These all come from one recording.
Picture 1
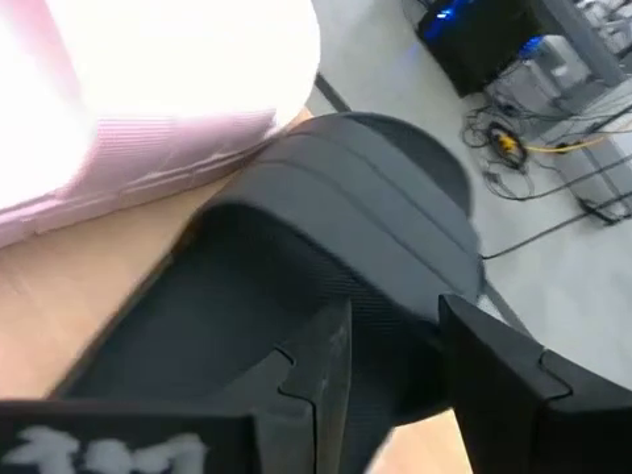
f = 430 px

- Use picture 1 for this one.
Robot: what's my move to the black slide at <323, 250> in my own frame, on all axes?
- Left: 1.8 centimeters, then up: 1.3 centimeters, then forward: 0.9 centimeters.
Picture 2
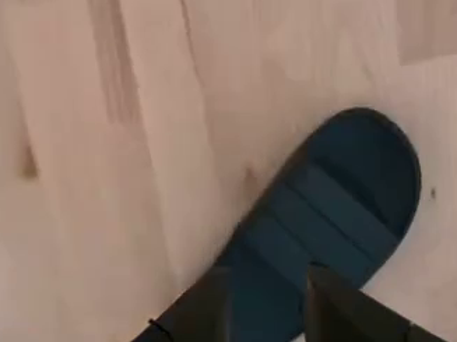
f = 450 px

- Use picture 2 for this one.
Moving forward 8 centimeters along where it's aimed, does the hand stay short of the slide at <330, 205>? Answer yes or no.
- Yes.
